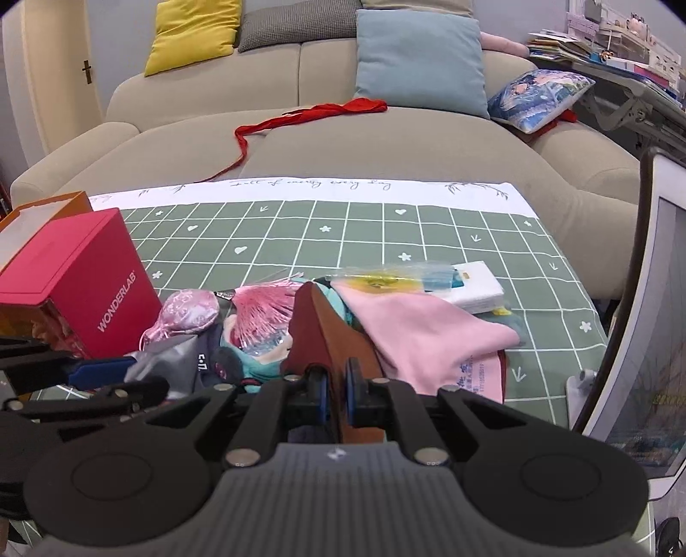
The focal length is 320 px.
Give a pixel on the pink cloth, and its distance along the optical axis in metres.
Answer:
(420,339), 0.218 metres

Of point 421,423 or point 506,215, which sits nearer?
point 421,423

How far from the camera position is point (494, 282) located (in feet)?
0.748

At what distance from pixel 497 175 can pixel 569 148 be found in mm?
325

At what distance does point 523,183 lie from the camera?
51.4cm

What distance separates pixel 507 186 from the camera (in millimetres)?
485

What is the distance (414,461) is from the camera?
2.35 inches

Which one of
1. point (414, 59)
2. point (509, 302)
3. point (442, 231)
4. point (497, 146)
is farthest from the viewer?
point (414, 59)

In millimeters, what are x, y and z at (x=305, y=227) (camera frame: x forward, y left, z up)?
(385, 39, 75)

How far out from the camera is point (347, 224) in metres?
0.386

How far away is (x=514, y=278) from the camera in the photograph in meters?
0.305

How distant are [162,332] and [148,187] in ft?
1.546

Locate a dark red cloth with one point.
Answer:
(316, 331)

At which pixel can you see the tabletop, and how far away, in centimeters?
[386,232], 37.1 centimeters

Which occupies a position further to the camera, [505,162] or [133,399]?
[505,162]

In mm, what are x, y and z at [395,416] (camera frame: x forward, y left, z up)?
(79, -15, -33)

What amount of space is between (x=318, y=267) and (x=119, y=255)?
0.632ft

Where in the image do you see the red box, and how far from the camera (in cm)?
[86, 274], 17.9 cm

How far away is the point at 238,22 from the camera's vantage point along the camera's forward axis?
91.2 centimetres

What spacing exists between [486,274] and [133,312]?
301mm

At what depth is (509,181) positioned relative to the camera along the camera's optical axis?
510 mm
